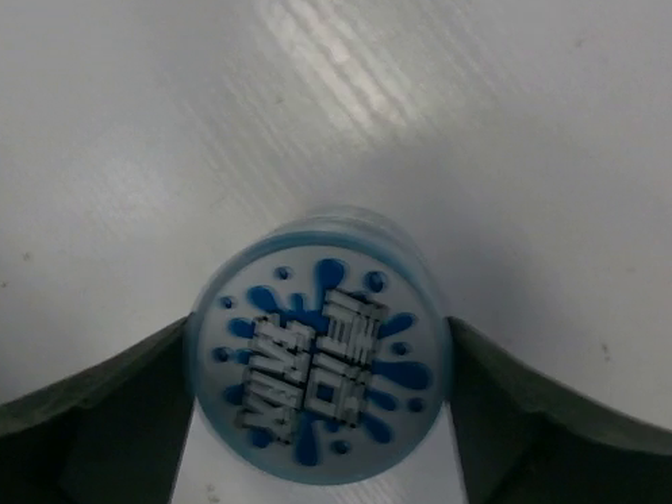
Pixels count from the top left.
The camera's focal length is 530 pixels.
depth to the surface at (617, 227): 17.8 cm
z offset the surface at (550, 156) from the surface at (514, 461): 8.9 cm
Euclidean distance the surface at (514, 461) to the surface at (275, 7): 15.5 cm
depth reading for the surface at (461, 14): 17.2 cm
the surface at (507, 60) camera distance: 17.3 cm
